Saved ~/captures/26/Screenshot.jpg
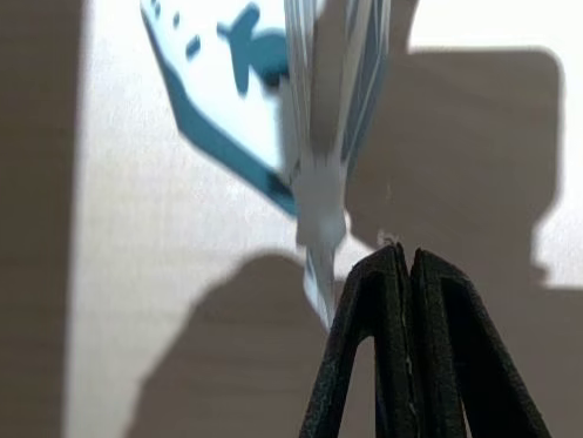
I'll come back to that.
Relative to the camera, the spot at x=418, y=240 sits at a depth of 0.225m.
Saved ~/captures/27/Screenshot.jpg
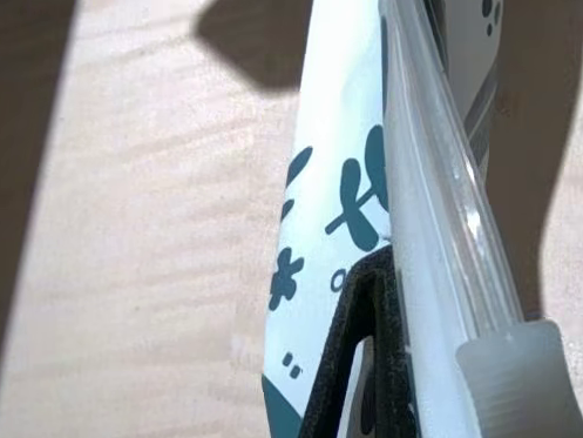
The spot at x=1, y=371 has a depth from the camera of 0.234m.
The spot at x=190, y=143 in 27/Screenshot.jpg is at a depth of 0.244m.
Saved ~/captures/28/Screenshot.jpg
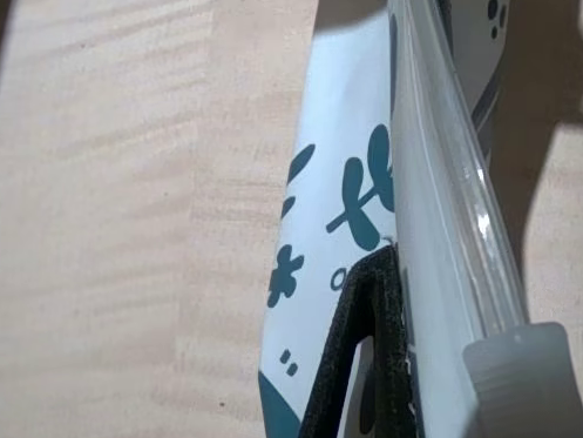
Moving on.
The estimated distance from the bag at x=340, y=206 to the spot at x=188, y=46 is 0.124m.
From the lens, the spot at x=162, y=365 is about 0.198m away.
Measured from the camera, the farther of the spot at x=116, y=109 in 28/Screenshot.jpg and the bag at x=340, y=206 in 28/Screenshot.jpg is the spot at x=116, y=109 in 28/Screenshot.jpg.
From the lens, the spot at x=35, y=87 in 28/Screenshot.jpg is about 0.257m away.
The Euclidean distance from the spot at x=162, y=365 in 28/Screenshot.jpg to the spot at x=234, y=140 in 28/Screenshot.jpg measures 0.067m.
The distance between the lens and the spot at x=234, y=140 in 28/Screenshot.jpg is 0.221m.
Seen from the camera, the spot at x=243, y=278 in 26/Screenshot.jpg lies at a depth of 0.239m.
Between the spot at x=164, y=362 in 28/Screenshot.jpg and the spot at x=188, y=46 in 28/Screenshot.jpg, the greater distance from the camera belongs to the spot at x=188, y=46 in 28/Screenshot.jpg.
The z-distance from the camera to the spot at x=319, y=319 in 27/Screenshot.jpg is 0.134m.
